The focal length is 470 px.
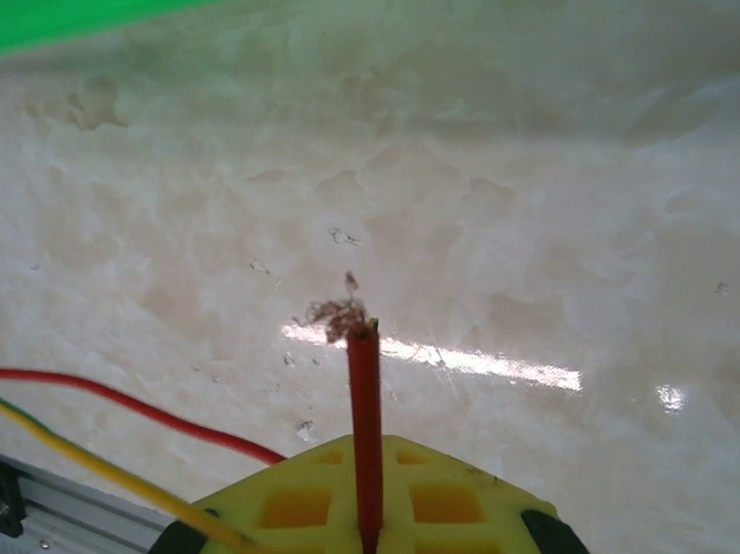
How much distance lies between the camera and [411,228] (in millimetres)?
206

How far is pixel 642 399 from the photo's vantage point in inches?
7.43

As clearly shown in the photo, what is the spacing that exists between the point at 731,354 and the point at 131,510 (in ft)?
1.270

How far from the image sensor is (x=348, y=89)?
201 mm

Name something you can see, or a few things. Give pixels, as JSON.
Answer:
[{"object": "red cable", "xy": [365, 403]}, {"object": "yellow strand", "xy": [97, 462]}]

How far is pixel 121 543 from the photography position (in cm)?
36.1

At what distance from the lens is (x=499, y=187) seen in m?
0.188

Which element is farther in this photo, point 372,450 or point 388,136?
point 388,136

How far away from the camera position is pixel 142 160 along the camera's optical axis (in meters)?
0.252

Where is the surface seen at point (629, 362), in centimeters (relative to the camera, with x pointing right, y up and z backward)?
(10.5, -3.5, -18.7)

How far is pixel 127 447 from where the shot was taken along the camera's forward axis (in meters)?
0.323

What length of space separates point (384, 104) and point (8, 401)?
37.9 centimetres

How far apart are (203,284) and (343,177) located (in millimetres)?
105

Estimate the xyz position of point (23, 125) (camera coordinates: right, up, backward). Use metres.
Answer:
(-0.210, 0.091, -0.279)

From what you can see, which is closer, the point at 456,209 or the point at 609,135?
the point at 609,135

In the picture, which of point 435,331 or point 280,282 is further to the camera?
point 280,282

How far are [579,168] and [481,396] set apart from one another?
108mm

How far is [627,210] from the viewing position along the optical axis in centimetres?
17.4
